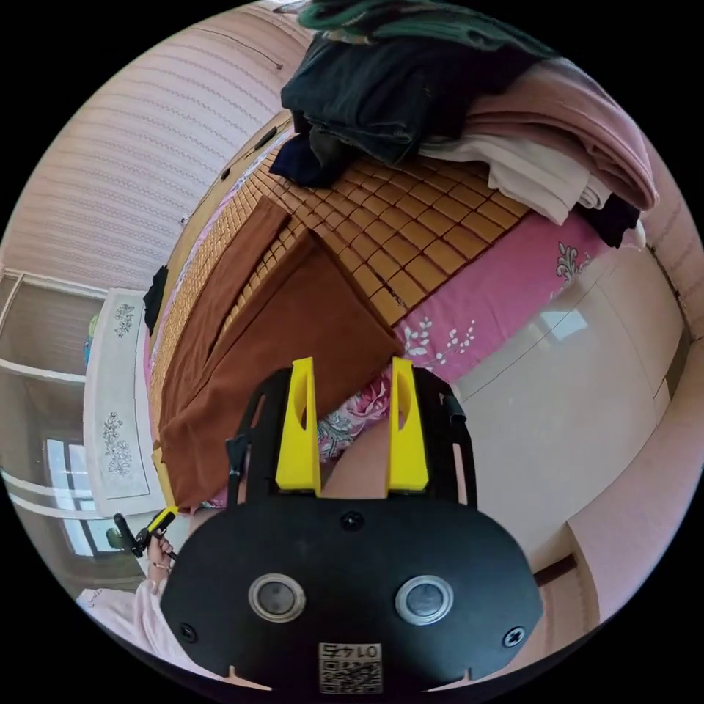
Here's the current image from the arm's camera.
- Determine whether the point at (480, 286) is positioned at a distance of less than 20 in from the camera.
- Yes.
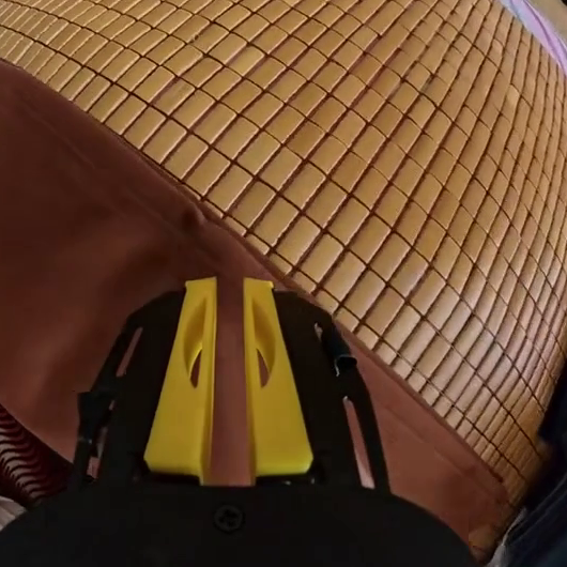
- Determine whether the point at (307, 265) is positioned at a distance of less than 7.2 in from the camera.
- No.
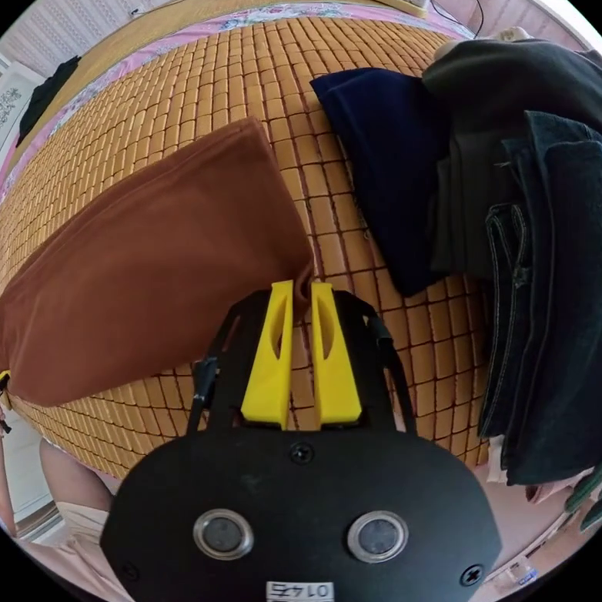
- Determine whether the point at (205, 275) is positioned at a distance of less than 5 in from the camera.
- No.
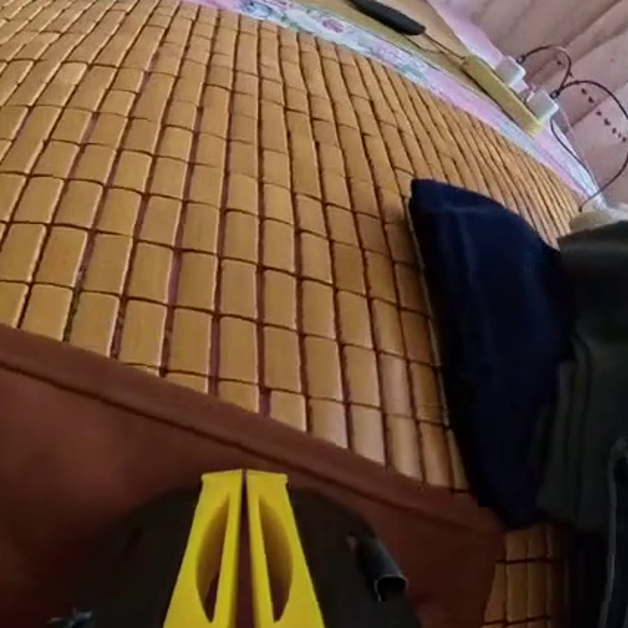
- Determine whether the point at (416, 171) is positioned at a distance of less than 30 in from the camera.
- Yes.
